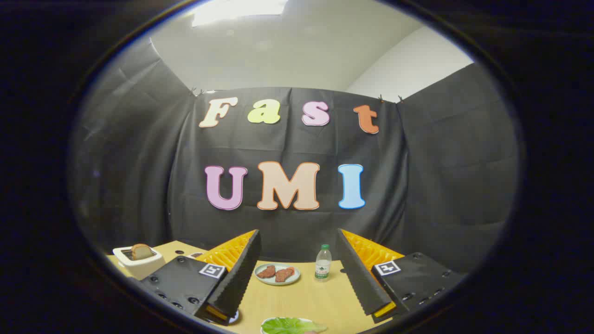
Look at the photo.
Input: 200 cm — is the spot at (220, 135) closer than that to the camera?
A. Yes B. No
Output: A
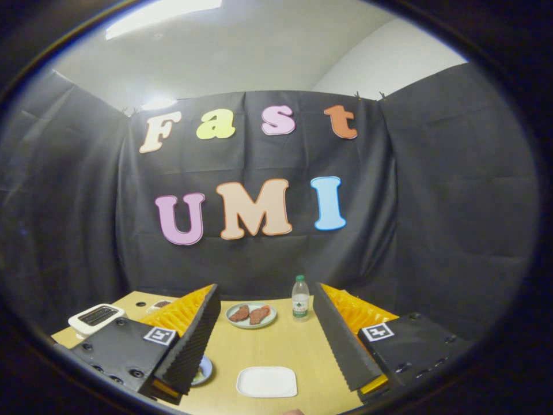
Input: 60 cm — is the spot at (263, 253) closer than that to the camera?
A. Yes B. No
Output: B
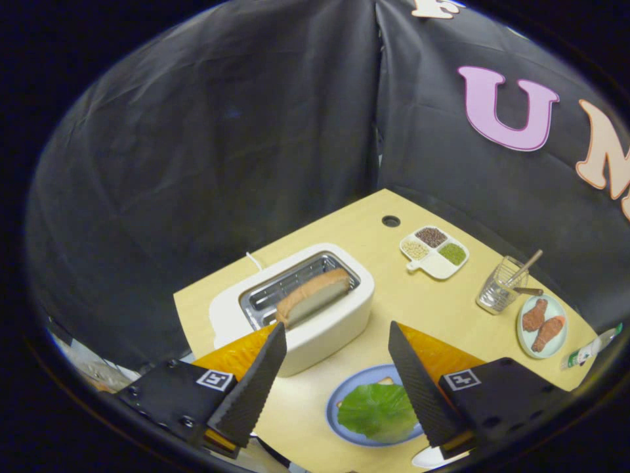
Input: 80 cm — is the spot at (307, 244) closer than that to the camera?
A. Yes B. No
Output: A
